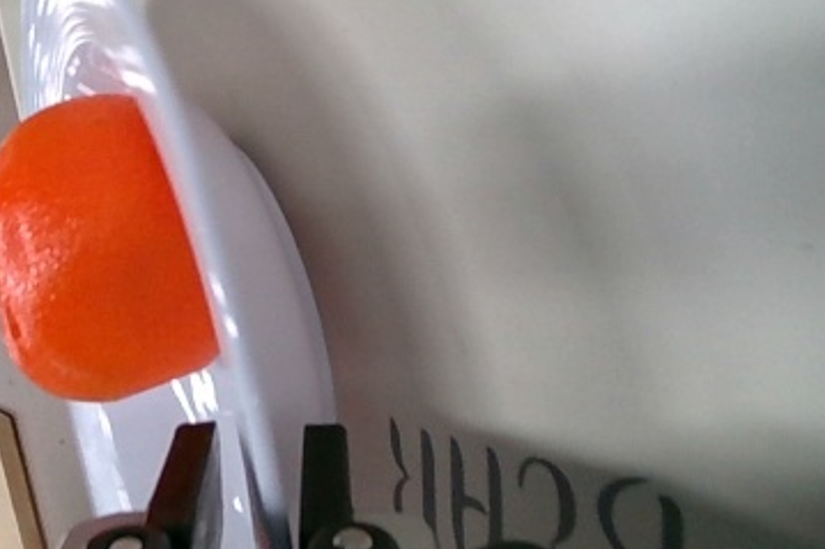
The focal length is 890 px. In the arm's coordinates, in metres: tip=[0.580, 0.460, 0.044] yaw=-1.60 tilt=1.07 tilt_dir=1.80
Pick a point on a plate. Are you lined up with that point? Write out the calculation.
Plate: at (86, 31)
Going straight down, the gripper lands at: (420, 408)
Gap right in the image ~ -0.100 m
Gap up in the image ~ 0.064 m
Image right, in the arm's axes = (cos(yaw), sin(yaw)) = (cos(-1.60), sin(-1.60)) = (-0.029, -1.000)
Image up, in the arm's axes = (-sin(yaw), cos(yaw)) = (1.000, -0.029)
Move = gap right * image right + gap up * image up = -0.100 * (-0.029, -1.000) + 0.064 * (1.000, -0.029) = (0.067, 0.098) m
New position = tip + move = (0.580, 0.460) + (0.067, 0.098) = (0.647, 0.558) m
Distance to move = sqrt(0.067**2 + 0.098**2) = 0.119 m
Lined up (within 0.02 m)? 0.119 >= 0.02, so no
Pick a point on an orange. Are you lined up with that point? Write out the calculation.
Orange: at (95, 276)
Going straight down, the gripper lands at: (420, 408)
Gap right in the image ~ -0.042 m
Gap up in the image ~ 0.027 m
Image right, in the arm's axes = (cos(yaw), sin(yaw)) = (cos(-1.60), sin(-1.60)) = (-0.029, -1.000)
Image up, in the arm's axes = (-sin(yaw), cos(yaw)) = (1.000, -0.029)
Move = gap right * image right + gap up * image up = -0.042 * (-0.029, -1.000) + 0.027 * (1.000, -0.029) = (0.028, 0.041) m
New position = tip + move = (0.580, 0.460) + (0.028, 0.041) = (0.608, 0.501) m
Distance to move = sqrt(0.028**2 + 0.041**2) = 0.050 m
Lined up (within 0.02 m)? 0.050 >= 0.02, so no
